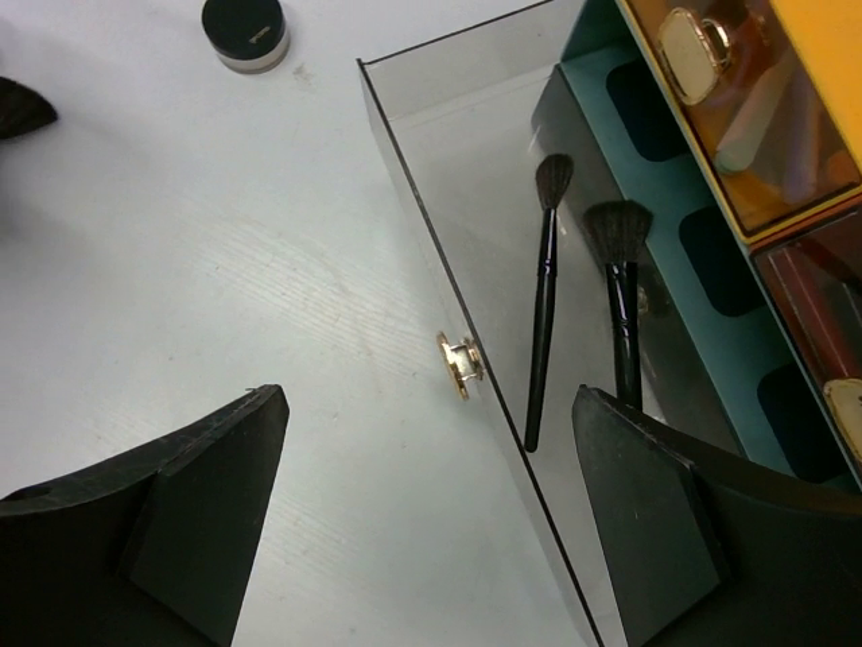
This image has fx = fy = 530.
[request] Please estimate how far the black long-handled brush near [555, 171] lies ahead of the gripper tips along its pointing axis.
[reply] Estimated 193 millimeters.
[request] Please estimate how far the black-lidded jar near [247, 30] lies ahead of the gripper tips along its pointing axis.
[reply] Estimated 349 millimeters.
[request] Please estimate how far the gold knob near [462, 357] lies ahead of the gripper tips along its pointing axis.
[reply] Estimated 85 millimeters.
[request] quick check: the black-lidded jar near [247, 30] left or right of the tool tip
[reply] Looks like left.
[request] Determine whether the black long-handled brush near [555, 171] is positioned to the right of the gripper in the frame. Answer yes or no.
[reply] yes
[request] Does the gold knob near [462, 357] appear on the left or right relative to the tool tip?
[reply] The gold knob near [462, 357]? right.
